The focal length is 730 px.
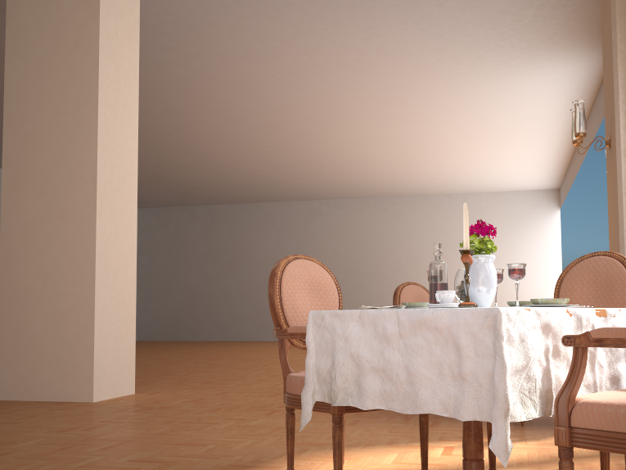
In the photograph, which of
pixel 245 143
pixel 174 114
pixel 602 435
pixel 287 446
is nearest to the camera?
pixel 602 435

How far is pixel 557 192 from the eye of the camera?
19029 mm

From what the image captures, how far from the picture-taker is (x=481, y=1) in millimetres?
7785

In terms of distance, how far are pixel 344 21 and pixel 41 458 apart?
623 centimetres

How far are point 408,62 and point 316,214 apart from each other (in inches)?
443

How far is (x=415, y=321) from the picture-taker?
6.91 ft

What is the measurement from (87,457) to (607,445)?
8.21 ft

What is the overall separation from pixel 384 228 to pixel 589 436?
18.4 meters

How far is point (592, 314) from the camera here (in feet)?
7.26

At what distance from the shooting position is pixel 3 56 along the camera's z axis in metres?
9.44

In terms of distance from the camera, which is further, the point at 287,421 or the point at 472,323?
the point at 287,421

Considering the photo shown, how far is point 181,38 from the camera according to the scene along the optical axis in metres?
8.86

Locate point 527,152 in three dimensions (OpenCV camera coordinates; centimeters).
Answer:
(440, -169, 1486)

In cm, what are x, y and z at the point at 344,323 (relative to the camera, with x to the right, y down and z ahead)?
(10, 29, 234)

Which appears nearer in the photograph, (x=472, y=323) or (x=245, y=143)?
(x=472, y=323)

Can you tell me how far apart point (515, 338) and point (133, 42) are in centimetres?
553

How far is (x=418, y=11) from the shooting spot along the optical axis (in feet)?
26.4

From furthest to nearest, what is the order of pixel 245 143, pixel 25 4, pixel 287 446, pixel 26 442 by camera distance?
pixel 245 143
pixel 25 4
pixel 26 442
pixel 287 446

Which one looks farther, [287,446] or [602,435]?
[287,446]

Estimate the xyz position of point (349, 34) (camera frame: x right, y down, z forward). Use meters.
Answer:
(0.44, -2.37, 8.71)

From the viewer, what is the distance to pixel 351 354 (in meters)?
2.29

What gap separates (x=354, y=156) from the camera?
1522 cm

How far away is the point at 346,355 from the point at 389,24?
6.75m
